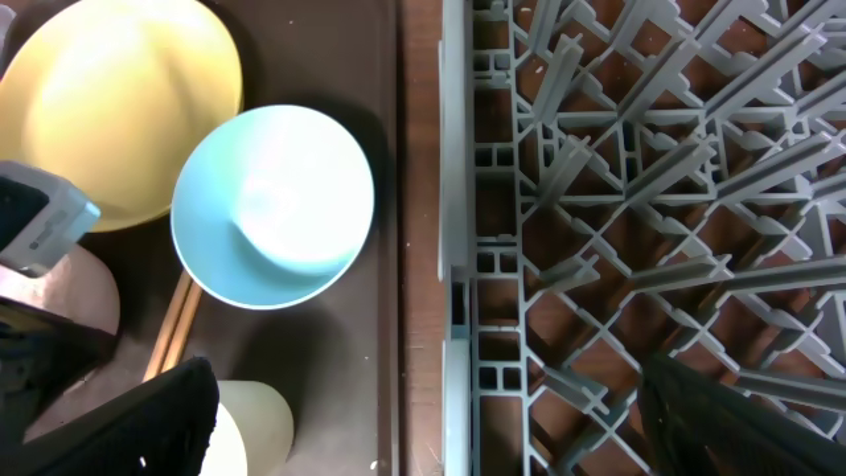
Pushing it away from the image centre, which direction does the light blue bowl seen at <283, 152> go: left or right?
Left.
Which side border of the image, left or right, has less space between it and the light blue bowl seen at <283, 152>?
Left.
